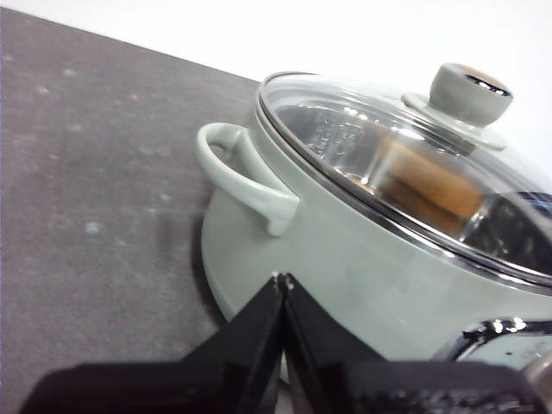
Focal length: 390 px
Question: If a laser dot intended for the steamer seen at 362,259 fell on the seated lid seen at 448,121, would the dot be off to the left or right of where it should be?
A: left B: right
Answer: B: right

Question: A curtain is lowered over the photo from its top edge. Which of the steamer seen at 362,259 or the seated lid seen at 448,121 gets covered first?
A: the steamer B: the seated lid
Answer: B: the seated lid

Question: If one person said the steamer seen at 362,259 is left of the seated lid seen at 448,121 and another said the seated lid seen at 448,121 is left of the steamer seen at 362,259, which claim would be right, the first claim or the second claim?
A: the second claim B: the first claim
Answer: B: the first claim

